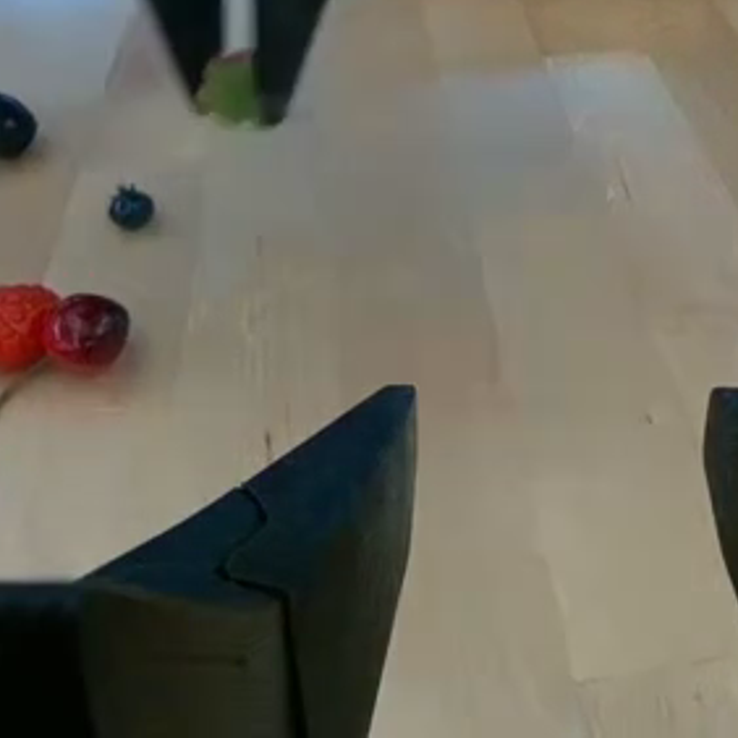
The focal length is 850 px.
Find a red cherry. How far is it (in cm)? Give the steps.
Location: (90, 323)
Edge pixels: (68, 368), (104, 295)
Size in the image = sqrt((104 - 68)^2 + (368 - 295)^2) = 81 px
Real size ≈ 2.2 cm
Distance from the camera = focal length * real size / size in the image = 850 * 2.2 / 81 = 23.1 cm
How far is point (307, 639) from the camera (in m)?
0.064
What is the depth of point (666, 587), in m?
0.196
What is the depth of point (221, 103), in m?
0.267
